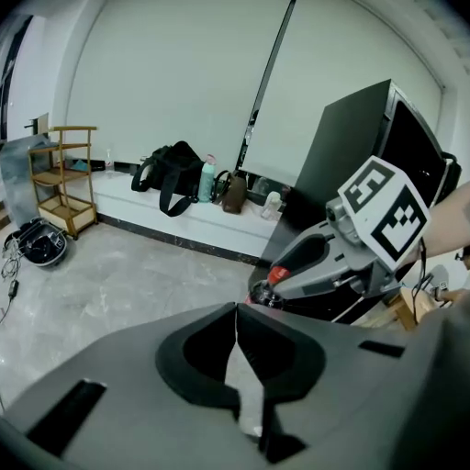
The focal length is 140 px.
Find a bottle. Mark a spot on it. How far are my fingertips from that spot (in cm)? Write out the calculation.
Where the fingertips would meet: at (245, 298), depth ≈ 11.0 cm
Bottle: at (208, 172), depth ≈ 75.5 cm
Ahead = object depth - fingertip depth = 75.5 - 11.0 = 64.5 cm
Right of the fingertips ≈ -16.2 cm
Down from the fingertips ≈ -41.5 cm
Distance = √(ahead² + right² + down²) = √(64.5² + (-16.2)² + (-41.5)²) = 78.4 cm
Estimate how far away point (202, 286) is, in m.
0.812
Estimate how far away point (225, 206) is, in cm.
82.0
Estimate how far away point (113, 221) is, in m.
0.950
